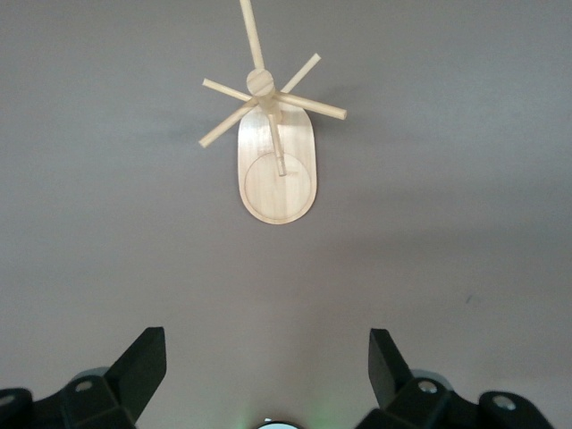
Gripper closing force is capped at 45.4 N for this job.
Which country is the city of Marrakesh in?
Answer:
Marrakesh is in Morocco.
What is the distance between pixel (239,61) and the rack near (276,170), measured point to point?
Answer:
Roughly 7.7 inches
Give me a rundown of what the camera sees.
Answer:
A pale wooden stand with several pegs branching off a central post sits on a plain grey surface, toward the top of the view. Its base is a rounded oblong board with a circular outline on it. Two black gripper fingers come in from the bottom corners, and the rest of the surface is mostly clear.
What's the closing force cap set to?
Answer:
The closing force is capped at 45.4 N.
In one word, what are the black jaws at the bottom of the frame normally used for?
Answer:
Grasping
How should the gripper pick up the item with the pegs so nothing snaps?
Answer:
Grip the base, avoid the pegs.
